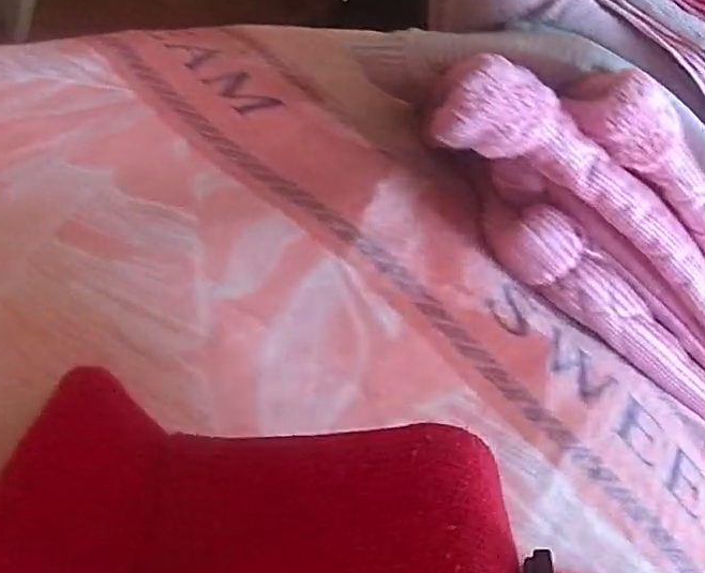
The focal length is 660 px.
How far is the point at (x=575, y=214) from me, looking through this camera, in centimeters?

~32.4cm.

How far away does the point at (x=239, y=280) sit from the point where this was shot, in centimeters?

~24.6cm.

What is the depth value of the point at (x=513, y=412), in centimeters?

~26.4cm.

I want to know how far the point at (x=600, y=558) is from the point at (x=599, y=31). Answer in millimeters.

~279mm.

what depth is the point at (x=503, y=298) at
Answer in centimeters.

~32.8cm.

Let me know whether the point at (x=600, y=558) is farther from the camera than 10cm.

Yes.

